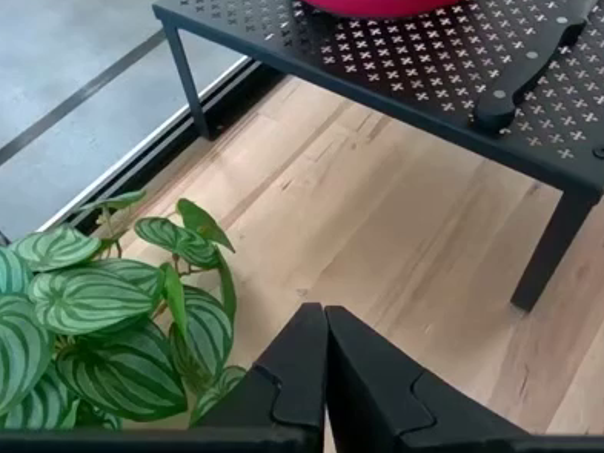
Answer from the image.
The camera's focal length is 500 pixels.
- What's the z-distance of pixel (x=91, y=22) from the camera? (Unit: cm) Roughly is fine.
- Around 223 centimetres.
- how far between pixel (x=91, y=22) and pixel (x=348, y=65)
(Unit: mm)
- Roughly 2307 millimetres.
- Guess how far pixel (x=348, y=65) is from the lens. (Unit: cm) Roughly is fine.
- About 31 centimetres.
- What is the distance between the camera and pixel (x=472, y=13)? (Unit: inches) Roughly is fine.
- Roughly 13 inches.
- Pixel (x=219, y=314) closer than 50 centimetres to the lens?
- yes
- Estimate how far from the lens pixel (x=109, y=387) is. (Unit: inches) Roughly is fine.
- I'd say 9 inches.
